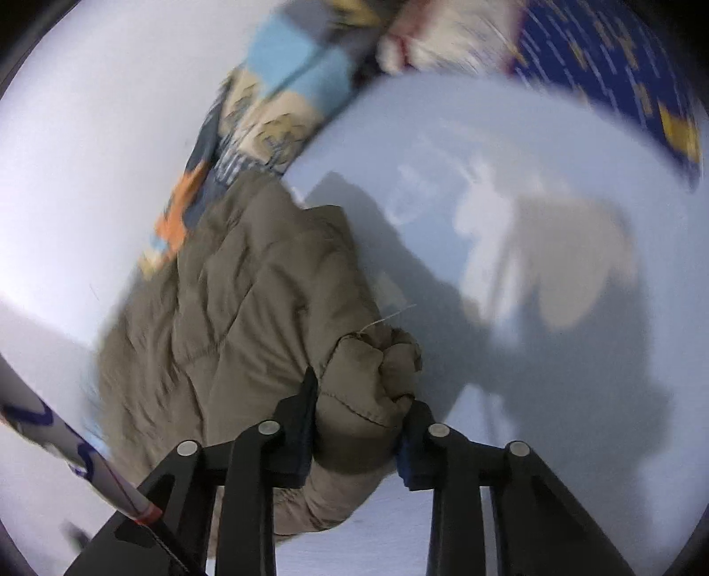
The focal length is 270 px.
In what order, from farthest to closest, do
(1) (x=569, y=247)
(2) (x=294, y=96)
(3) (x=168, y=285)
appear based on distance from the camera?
(2) (x=294, y=96) → (3) (x=168, y=285) → (1) (x=569, y=247)

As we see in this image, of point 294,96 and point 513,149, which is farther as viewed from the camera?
point 294,96

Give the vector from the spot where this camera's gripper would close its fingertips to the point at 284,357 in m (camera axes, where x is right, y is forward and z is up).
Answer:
(-0.035, 0.007, 0.010)

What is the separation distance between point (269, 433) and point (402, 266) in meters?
0.146

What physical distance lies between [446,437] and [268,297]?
113 millimetres

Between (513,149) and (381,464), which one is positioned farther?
(513,149)

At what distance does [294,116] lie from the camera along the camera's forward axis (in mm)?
352

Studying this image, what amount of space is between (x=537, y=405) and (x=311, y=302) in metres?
0.124

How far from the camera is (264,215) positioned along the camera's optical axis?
17.6 cm

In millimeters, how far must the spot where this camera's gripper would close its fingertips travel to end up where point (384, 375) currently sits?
39

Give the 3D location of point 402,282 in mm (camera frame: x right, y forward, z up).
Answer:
(35, 184, 16)

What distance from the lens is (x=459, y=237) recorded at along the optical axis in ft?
0.549

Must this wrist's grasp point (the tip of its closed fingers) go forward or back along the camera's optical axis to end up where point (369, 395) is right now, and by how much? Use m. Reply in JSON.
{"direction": "back", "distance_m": 0.045}

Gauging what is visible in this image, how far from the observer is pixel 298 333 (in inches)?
5.34

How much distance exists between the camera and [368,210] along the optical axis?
0.777 ft

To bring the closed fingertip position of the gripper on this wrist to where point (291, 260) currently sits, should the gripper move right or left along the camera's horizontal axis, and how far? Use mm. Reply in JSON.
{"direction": "left", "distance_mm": 33}

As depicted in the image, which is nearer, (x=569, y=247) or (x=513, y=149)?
(x=569, y=247)

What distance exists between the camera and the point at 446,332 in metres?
0.150

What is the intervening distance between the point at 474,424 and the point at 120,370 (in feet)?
1.000

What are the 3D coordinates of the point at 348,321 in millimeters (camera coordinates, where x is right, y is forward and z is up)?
(0, 112, -7)

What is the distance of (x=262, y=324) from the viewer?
143mm

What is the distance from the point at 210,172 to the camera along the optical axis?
0.449m

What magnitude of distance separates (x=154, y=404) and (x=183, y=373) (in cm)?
4.9

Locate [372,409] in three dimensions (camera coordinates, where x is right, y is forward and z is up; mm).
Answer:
(7, 81, -33)

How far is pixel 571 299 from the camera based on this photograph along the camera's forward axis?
10.9 centimetres

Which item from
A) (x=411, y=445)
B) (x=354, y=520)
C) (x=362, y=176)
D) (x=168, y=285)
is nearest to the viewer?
(x=411, y=445)

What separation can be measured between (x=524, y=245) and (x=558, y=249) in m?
0.022
